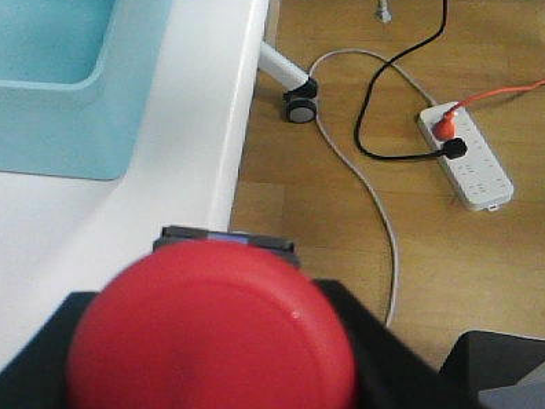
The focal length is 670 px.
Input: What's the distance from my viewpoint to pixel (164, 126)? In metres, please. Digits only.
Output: 0.421
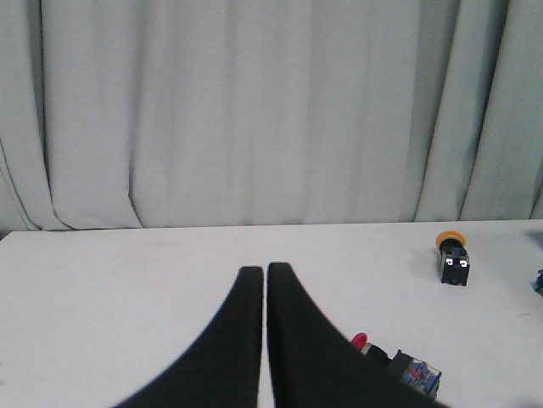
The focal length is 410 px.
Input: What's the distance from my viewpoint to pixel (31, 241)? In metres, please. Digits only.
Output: 0.632
